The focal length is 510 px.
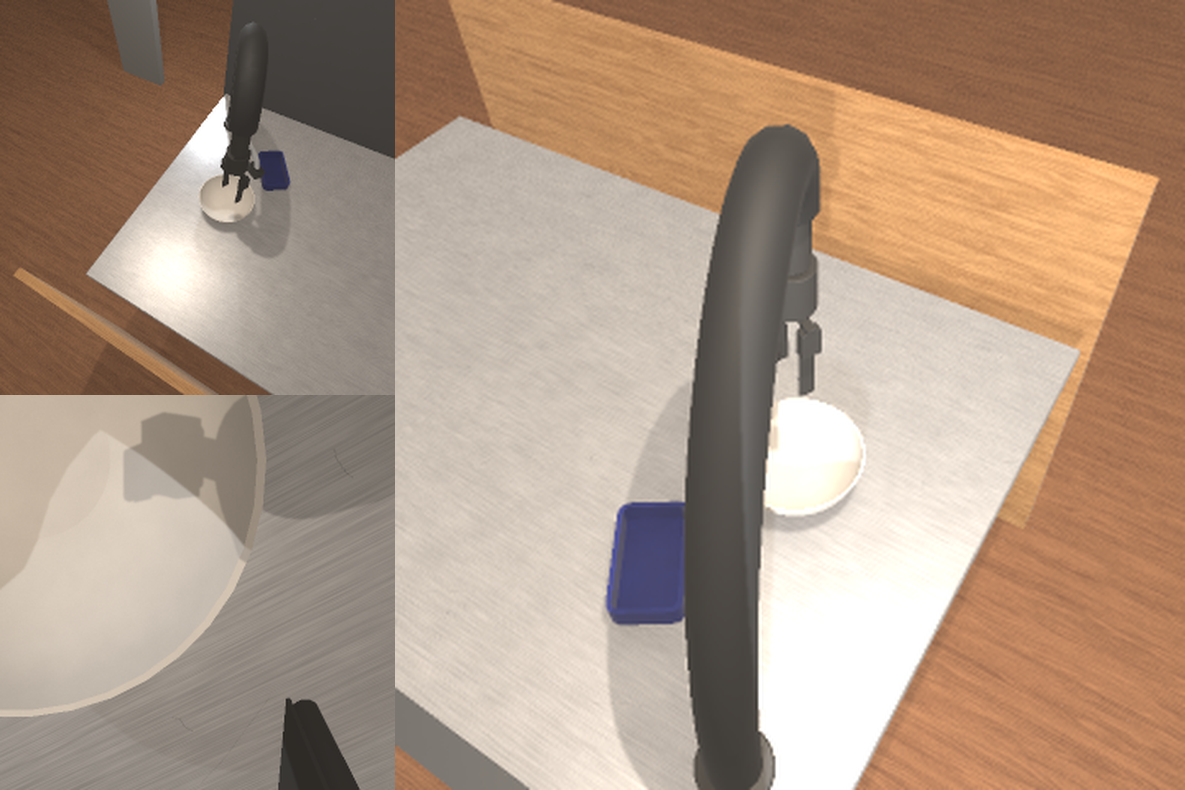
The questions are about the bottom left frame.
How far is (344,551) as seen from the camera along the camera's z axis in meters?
0.25

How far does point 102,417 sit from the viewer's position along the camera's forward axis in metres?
0.21

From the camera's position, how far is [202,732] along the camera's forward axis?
0.946 feet

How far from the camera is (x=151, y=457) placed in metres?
0.22

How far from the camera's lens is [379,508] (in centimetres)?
24.7

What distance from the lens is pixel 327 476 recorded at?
0.780ft

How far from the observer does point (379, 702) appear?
0.29 m
